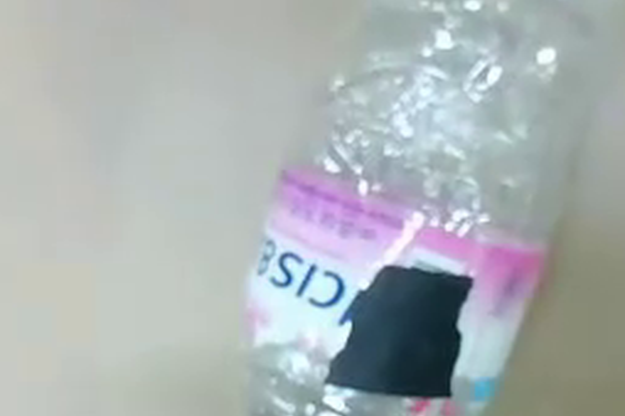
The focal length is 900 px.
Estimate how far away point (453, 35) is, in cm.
15.9
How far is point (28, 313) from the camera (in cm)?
22.4
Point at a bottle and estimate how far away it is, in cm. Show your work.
Location: (421, 217)
Opposite edges: (281, 169), (546, 261)
Span in the image = √((546 − 281)² + (261 − 169)²) = 281 px
True span ≈ 5.4 cm
Depth = focal length × true span ÷ span in the image = 900 × 5.4 ÷ 281 = 17.3 cm
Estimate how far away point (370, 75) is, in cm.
16.5
